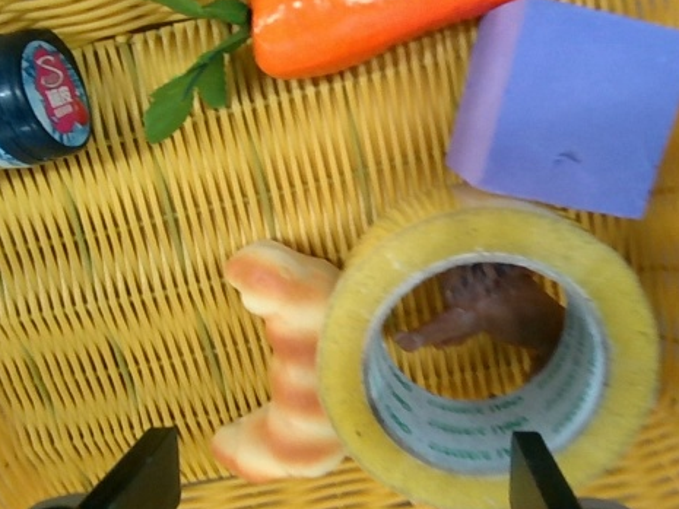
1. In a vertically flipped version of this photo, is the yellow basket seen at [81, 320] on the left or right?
Left.
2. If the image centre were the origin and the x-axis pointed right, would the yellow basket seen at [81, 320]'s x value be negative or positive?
Negative.
